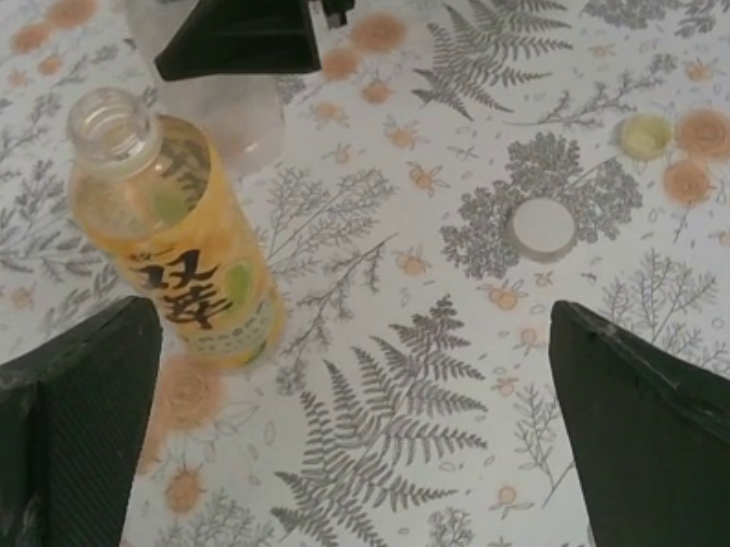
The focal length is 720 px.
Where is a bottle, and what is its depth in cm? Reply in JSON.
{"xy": [154, 200], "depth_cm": 26.9}
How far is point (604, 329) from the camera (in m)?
0.129
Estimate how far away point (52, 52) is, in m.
0.560
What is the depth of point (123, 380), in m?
0.127
